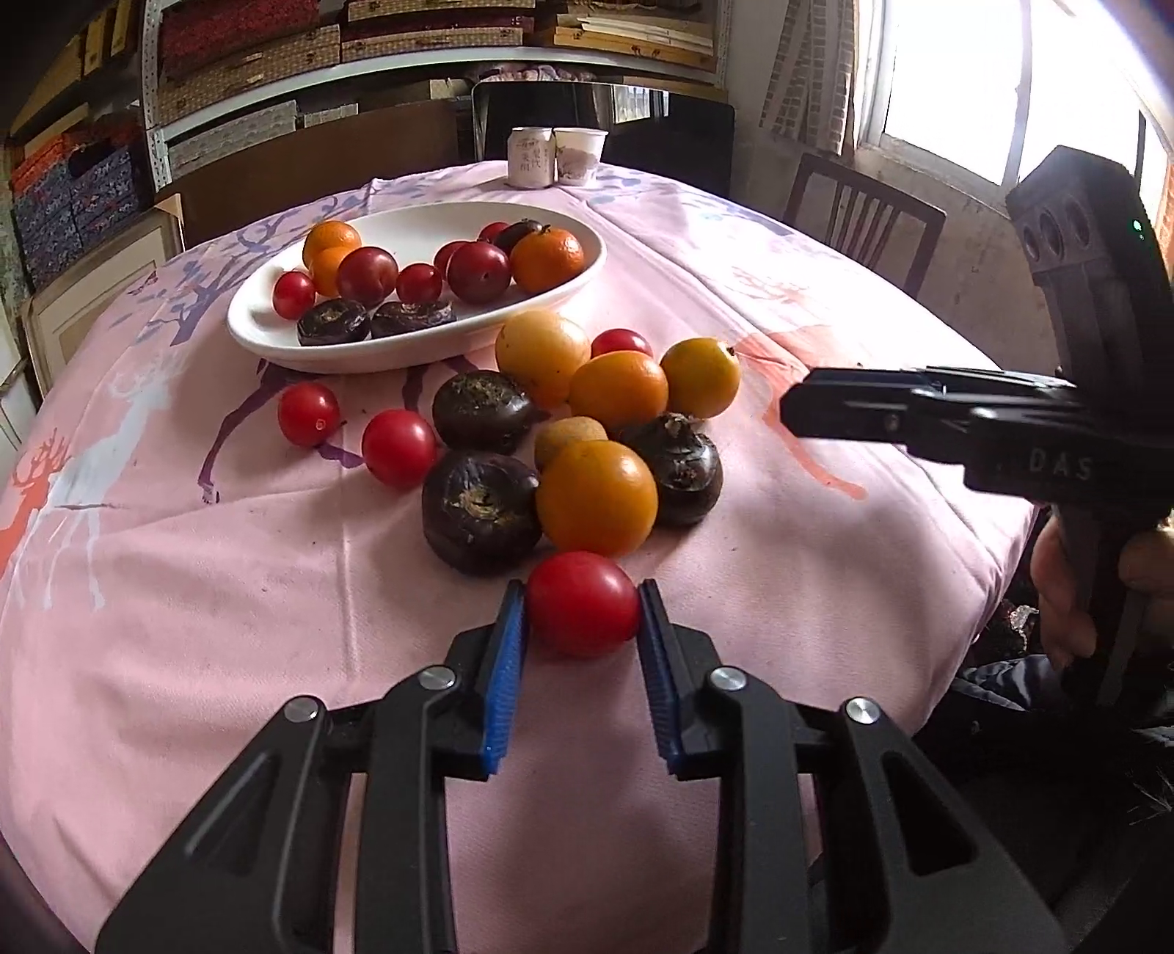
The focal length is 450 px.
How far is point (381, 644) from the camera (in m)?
0.12
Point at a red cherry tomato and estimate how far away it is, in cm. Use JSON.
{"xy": [584, 602], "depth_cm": 10.8}
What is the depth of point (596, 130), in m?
0.50
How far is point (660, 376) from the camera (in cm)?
17.9
